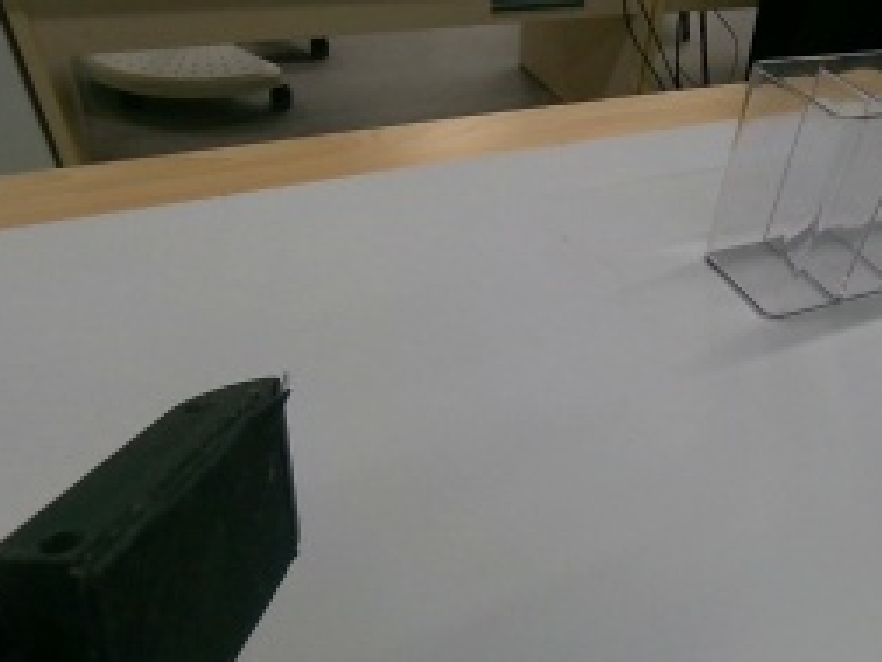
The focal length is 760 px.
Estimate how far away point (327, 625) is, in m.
0.218
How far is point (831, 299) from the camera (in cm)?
36.2
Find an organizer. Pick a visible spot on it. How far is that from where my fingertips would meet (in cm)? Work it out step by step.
Where the fingertips would meet: at (622, 407), depth: about 11.2 cm
Organizer: at (876, 145), depth: about 30.2 cm
Ahead = object depth - fingertip depth = 30.2 - 11.2 = 19.0 cm
Right of the fingertips: about 12.0 cm
Down from the fingertips: about -9.3 cm
Total distance = sqrt(ahead^2 + right^2 + down^2) = sqrt(19.0^2 + 12.0^2 + (-9.3)^2) = 24.3 cm
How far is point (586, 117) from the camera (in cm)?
54.9
